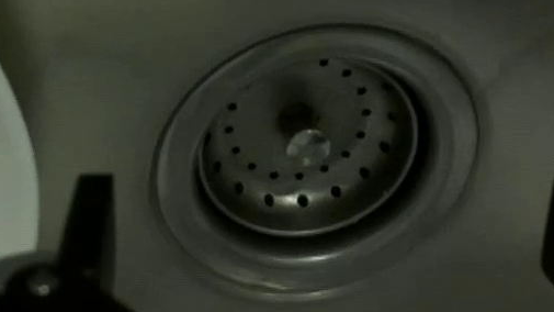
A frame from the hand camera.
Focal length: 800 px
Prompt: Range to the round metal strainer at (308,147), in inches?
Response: 11 in

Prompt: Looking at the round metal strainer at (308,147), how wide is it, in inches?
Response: 3 in

